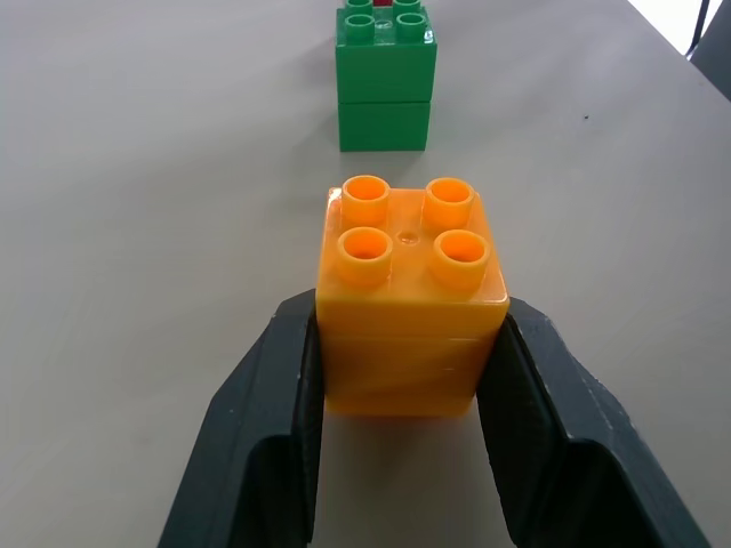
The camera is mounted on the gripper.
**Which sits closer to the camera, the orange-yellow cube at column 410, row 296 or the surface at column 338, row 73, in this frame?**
the orange-yellow cube at column 410, row 296

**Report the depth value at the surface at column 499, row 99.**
171 mm

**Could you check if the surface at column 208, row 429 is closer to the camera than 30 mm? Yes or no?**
no

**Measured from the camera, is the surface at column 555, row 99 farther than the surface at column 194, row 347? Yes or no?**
yes

